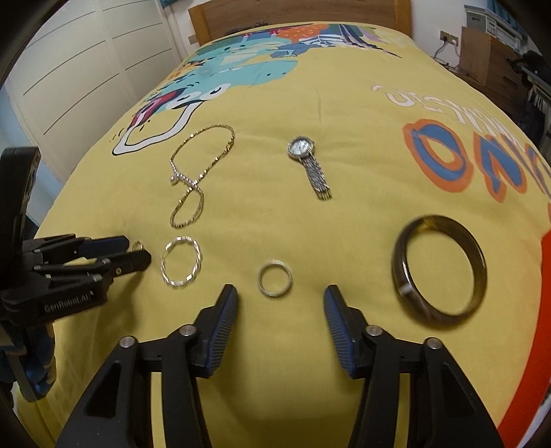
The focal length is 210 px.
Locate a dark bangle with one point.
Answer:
[439,268]

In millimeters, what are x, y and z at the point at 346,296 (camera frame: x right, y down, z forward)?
(36, 33, 110)

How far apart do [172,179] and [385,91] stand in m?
0.318

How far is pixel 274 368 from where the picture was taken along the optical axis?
0.097 meters

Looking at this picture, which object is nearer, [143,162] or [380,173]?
[380,173]

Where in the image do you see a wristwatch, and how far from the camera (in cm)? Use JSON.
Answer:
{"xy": [308, 165], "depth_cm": 16.6}

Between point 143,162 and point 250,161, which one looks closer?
point 250,161

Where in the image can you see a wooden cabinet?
[489, 58]

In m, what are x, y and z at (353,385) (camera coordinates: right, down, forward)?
(0.037, 0.076, 0.084)

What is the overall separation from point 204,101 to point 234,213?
28.6 cm

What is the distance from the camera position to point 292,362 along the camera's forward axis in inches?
3.82

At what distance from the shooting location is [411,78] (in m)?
0.299

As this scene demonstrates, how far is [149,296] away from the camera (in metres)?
0.133

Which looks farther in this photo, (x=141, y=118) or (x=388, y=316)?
(x=141, y=118)

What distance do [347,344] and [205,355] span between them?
0.170ft

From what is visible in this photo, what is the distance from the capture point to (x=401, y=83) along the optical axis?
0.885 feet

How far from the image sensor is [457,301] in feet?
0.300

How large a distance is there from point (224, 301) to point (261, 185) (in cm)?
10.0

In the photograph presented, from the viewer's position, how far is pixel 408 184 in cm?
13.9

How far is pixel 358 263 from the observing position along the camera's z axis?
0.388 ft
